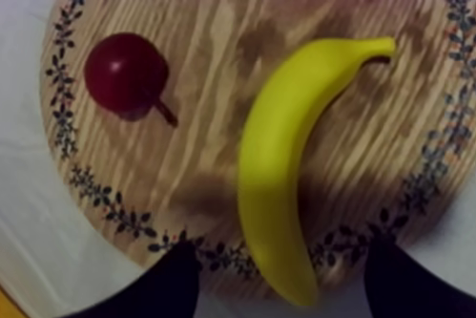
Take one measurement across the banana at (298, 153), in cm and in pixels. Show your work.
Real size: about 13.6 cm
Endpoints: (261, 272), (336, 38)
Size in pixels = sqrt((336 - 261)^2 + (272 - 38)^2) = 246 px
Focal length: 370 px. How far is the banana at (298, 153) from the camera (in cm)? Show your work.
Distance = focal length * real size / size in pixels = 370 * 13.6 / 246 = 20.5 cm
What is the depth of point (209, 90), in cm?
23.2
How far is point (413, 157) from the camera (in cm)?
20.7
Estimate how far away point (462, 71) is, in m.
0.197
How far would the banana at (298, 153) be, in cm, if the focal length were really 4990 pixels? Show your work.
Distance = focal length * real size / size in pixels = 4990 * 13.6 / 246 = 275.9 cm
